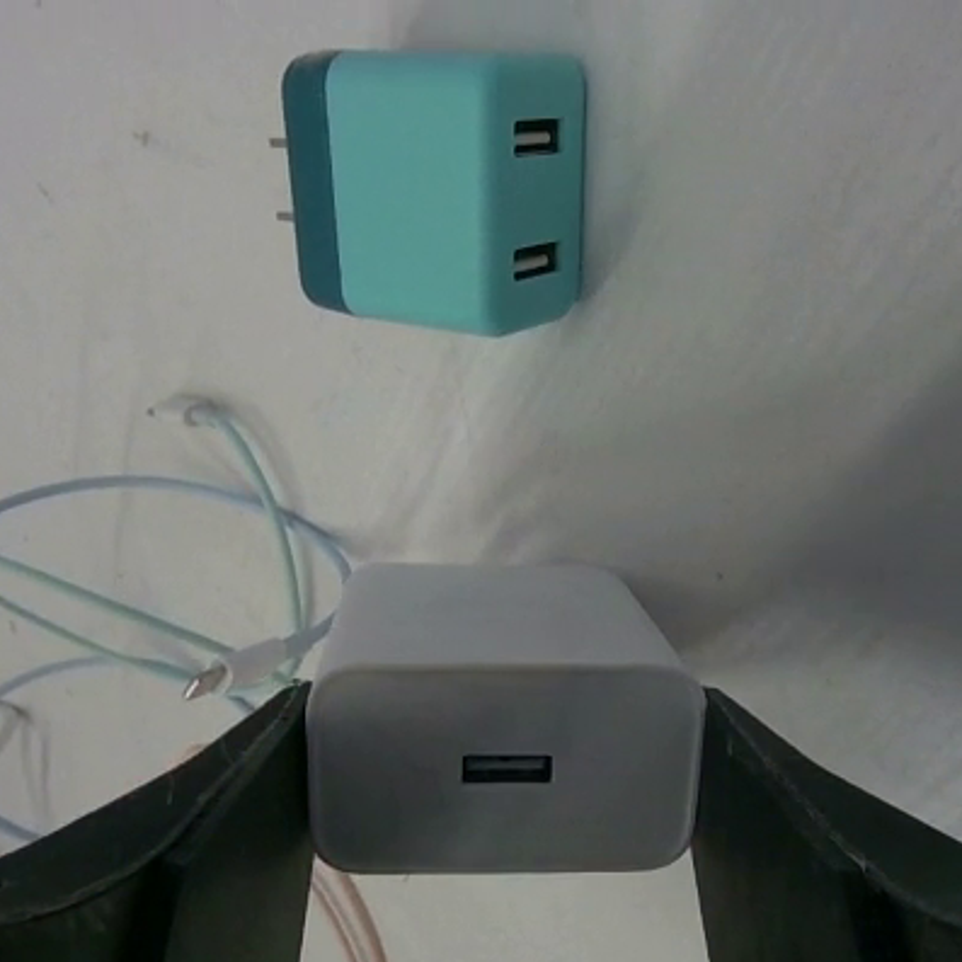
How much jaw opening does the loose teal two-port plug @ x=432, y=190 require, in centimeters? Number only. 4.8
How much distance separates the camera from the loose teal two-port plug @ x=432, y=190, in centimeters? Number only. 14.2
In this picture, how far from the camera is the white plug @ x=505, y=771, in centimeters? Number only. 12.5
